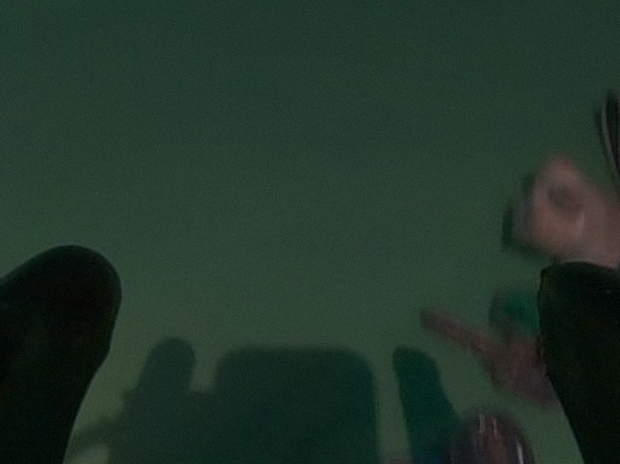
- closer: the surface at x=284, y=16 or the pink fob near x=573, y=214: The pink fob near x=573, y=214.
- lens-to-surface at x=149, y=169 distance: 253 mm.
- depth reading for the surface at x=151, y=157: 256 mm.
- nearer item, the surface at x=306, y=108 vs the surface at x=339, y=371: The surface at x=339, y=371.
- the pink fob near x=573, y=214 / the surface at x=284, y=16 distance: 154 mm.
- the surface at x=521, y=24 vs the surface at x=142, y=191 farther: The surface at x=521, y=24.
